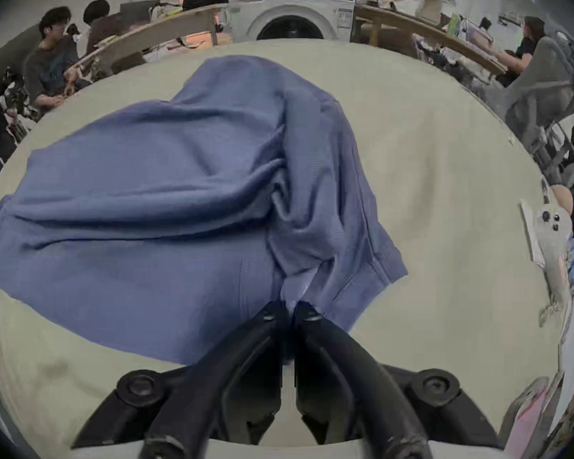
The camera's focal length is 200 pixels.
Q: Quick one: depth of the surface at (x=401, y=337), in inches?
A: I'd say 3.7 inches.
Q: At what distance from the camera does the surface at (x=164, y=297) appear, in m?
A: Around 0.104 metres.
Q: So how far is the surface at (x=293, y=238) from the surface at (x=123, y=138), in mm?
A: Best guess: 210 millimetres.
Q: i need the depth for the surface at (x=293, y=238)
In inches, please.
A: About 4.5 inches from the camera.
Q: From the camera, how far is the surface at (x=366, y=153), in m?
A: It's 0.160 metres away.
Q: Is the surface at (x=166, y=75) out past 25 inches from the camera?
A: no
